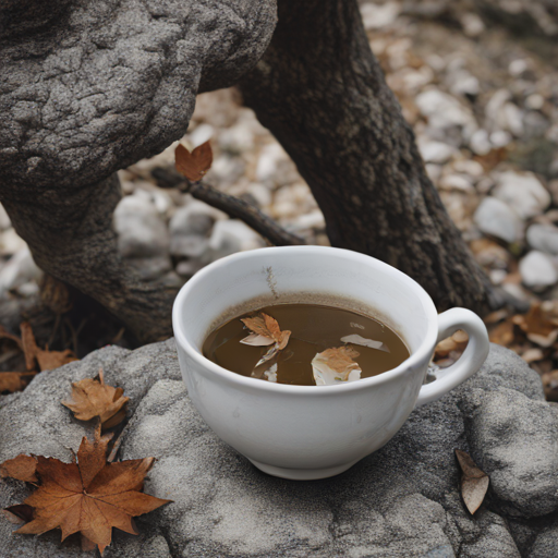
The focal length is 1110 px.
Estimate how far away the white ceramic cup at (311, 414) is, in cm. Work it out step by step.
Edge pixels: (175, 345), (489, 345)
True size ≈ 14.1 cm
Size in the image = 489 − 175 = 314 px
Distance from the camera = focal length × true size ÷ size in the image = 1110 × 14.1 ÷ 314 = 49.8 cm
